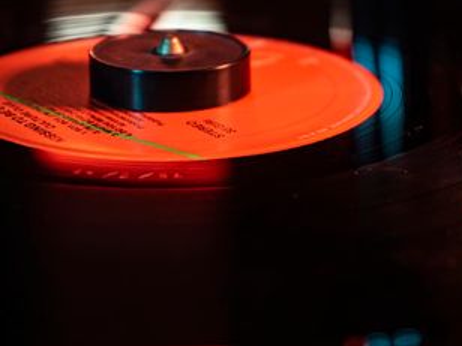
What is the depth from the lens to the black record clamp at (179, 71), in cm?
46.7
